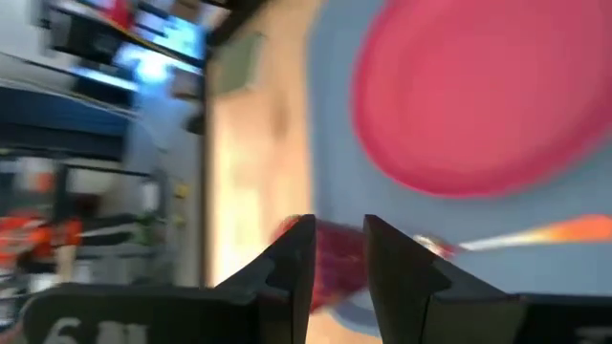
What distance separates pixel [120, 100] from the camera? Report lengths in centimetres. 398.5 centimetres
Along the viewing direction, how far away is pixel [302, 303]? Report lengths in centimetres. 7.2 centimetres
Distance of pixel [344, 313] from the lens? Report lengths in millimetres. 369 millimetres
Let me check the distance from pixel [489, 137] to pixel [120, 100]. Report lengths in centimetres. 462.5 centimetres
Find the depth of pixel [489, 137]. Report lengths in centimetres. 29.0 centimetres
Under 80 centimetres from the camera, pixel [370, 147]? yep
